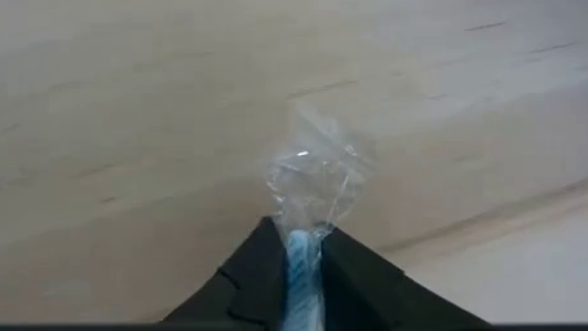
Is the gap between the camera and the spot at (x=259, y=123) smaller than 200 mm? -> Yes.
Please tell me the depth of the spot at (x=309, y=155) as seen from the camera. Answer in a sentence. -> The spot at (x=309, y=155) lies at roughly 108 mm from the camera.
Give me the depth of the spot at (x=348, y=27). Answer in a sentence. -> The image puts the spot at (x=348, y=27) at a depth of 106 mm.
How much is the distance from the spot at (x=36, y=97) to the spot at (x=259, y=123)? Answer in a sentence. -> A straight line from the spot at (x=36, y=97) to the spot at (x=259, y=123) would be 52 mm long.
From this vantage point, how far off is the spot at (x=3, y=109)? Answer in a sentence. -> The spot at (x=3, y=109) lies at roughly 91 mm from the camera.
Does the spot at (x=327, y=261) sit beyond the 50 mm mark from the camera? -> Yes.
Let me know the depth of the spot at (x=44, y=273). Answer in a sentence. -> The range from the camera to the spot at (x=44, y=273) is 99 mm.
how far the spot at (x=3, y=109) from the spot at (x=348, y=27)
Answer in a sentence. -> The real-world distance between the spot at (x=3, y=109) and the spot at (x=348, y=27) is approximately 84 mm.
